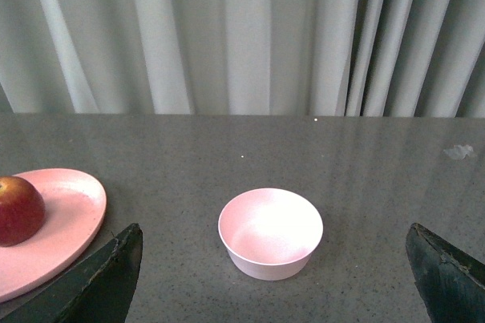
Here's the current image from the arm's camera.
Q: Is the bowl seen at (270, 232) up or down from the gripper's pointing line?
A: down
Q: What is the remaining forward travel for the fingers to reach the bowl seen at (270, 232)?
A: 9.6 inches
